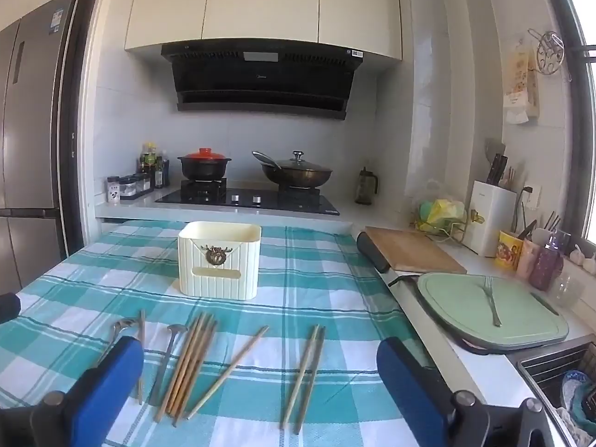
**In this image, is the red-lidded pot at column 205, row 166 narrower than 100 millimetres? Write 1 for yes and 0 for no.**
0

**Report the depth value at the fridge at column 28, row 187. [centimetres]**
96.3 centimetres.

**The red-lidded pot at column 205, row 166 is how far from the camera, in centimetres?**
120.0 centimetres.

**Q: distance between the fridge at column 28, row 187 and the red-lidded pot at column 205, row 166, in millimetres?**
866 millimetres.

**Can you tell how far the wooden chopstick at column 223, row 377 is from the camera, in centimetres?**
36.7 centimetres.

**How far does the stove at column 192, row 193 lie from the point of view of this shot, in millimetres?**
1231 millimetres.

